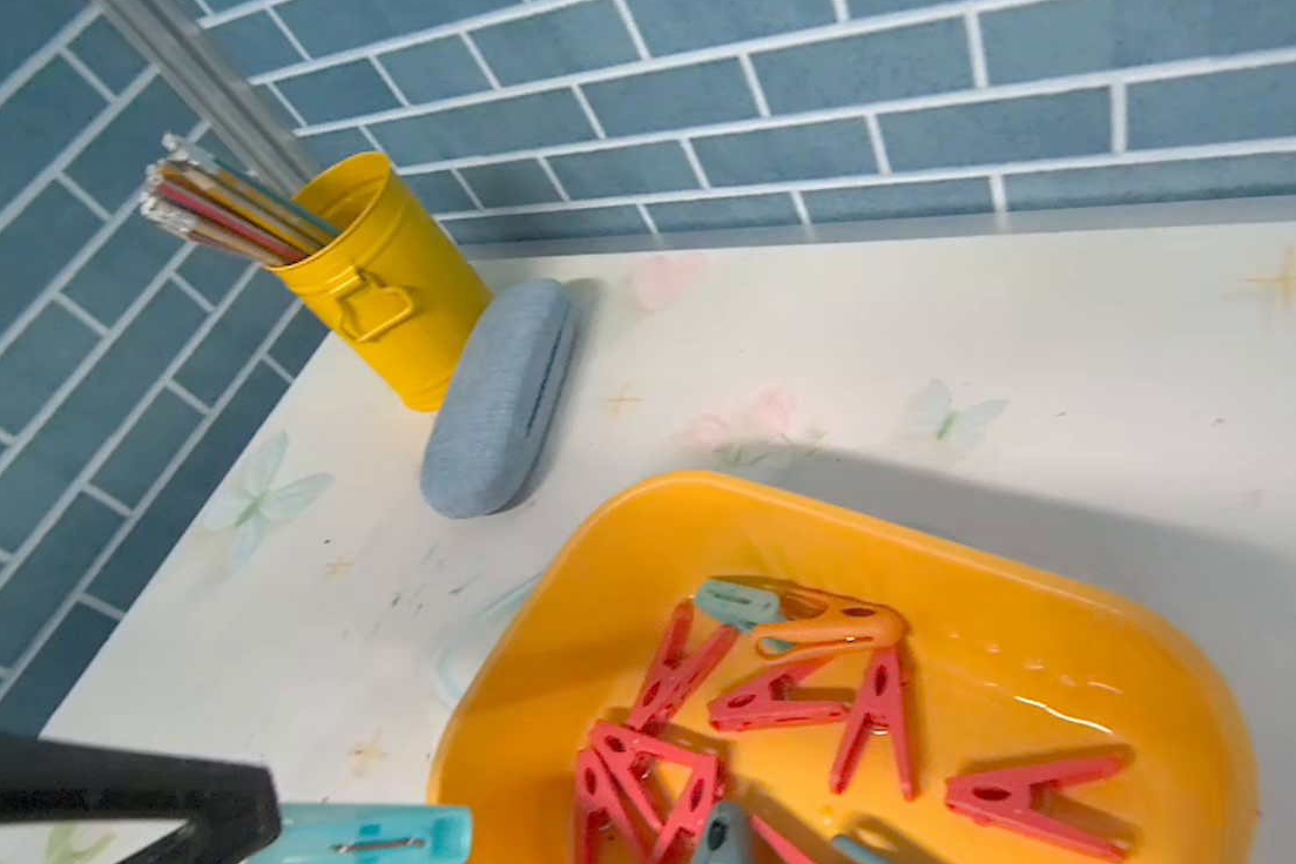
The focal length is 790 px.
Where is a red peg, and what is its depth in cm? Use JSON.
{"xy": [878, 710], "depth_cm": 29.8}
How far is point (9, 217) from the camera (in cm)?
52.0
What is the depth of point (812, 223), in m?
0.513
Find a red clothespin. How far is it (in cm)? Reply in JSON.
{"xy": [996, 798], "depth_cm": 27.2}
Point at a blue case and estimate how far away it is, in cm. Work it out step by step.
Position in the image: (503, 397)
Endpoints: (455, 518), (551, 279)
Size in pixels = √((551 − 455)² + (518 − 279)²) = 258 px
Actual size ≈ 15.3 cm
Depth = focal length × actual size ÷ size in pixels = 790 × 15.3 ÷ 258 = 46.8 cm
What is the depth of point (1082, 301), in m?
0.377
